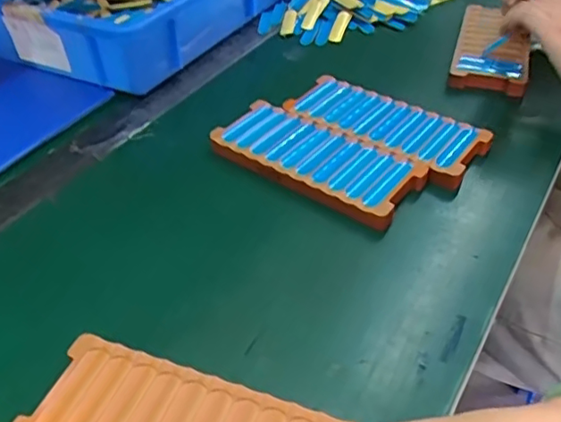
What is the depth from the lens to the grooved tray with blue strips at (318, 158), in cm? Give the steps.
Edges: (214, 128), (395, 207)
True size parallel to the image plane ≈ 16.6 cm
Size in pixels = √((395 − 214)² + (207 − 128)²) = 197 px
Focal length ≈ 580 px
Distance from the camera = focal length × true size / size in pixels = 580 × 16.6 / 197 = 48.9 cm
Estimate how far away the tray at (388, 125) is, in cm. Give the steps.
Edges: (289, 98), (470, 160)
True size parallel to the image plane ≈ 17.1 cm
Size in pixels = √((470 − 289)² + (160 − 98)²) = 191 px
Distance from the camera = focal length × true size / size in pixels = 580 × 17.1 / 191 = 51.9 cm
